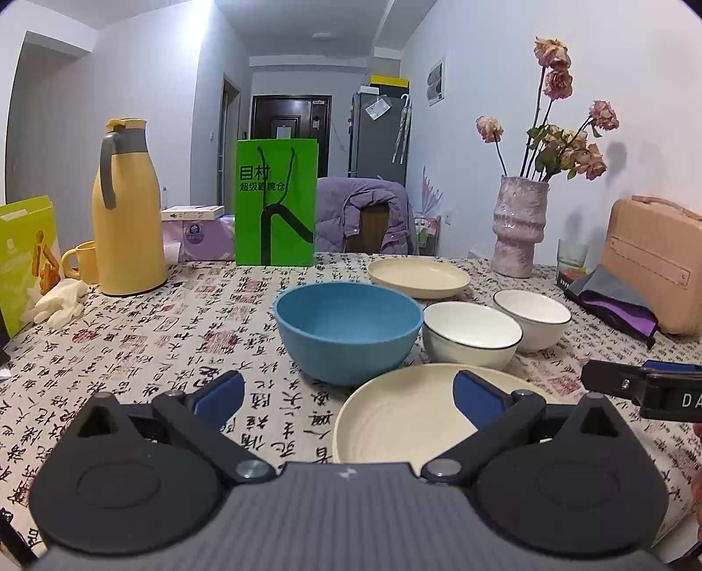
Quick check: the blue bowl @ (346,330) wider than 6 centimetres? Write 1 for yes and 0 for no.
1
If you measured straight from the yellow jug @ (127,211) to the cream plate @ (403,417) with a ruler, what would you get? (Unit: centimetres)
53.0 centimetres
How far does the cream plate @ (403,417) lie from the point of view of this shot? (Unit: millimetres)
266 millimetres
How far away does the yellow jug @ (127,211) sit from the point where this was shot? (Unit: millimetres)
457 millimetres
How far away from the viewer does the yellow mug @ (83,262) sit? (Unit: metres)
0.524 metres
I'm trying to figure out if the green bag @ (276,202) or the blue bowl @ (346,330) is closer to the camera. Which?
the blue bowl
